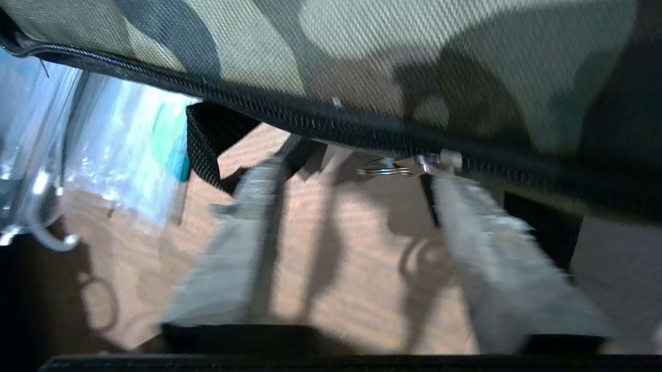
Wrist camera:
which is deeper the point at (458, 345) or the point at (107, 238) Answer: point at (107, 238)
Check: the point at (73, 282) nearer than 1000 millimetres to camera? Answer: yes
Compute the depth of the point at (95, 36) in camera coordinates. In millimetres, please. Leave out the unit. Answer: 131
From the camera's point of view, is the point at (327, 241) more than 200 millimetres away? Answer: yes
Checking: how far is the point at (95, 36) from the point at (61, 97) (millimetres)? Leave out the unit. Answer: 290
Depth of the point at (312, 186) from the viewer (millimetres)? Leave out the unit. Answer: 312
